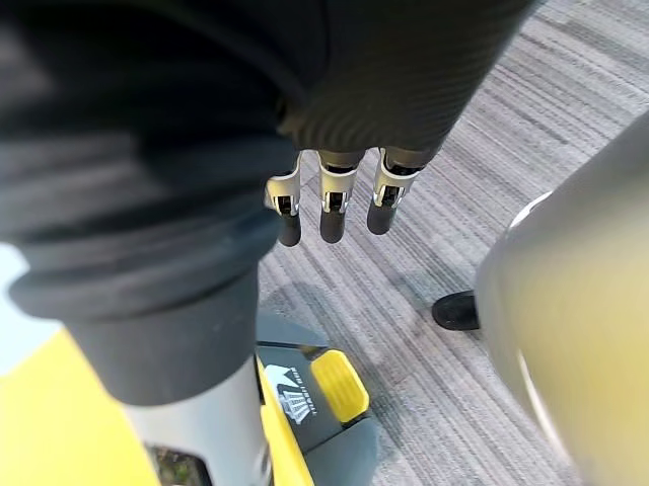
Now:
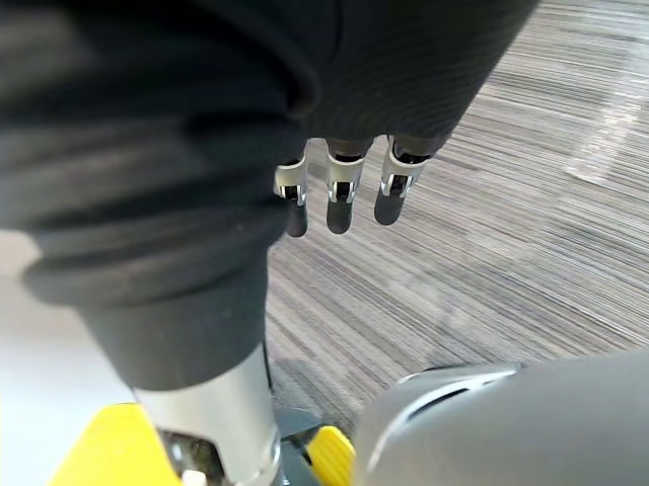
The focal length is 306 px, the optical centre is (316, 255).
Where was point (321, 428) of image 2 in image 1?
[329, 350]
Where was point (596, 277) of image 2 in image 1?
out of view
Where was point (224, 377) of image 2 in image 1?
on the gripper
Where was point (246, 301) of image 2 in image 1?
on the gripper
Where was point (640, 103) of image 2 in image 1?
out of view
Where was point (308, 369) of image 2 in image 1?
[324, 297]
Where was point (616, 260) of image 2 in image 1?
out of view
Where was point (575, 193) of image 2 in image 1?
out of view
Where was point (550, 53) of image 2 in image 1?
out of view
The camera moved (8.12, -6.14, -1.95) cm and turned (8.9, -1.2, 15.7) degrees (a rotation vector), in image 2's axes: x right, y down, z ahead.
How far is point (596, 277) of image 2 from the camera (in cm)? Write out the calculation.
Same point in image 1: out of view, so can't triangulate
Depth ≈ 46.1 cm
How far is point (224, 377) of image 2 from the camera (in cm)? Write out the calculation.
Same point in image 1: it moves with the camera, so can't triangulate
Depth ≈ 6.2 cm
